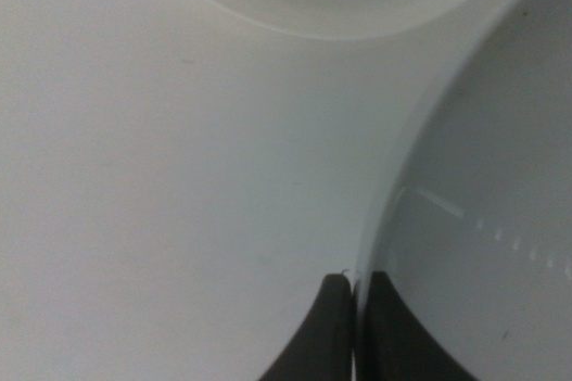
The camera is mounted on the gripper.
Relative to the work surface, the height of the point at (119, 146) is 0 millimeters.
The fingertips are 100 millimeters off the work surface.
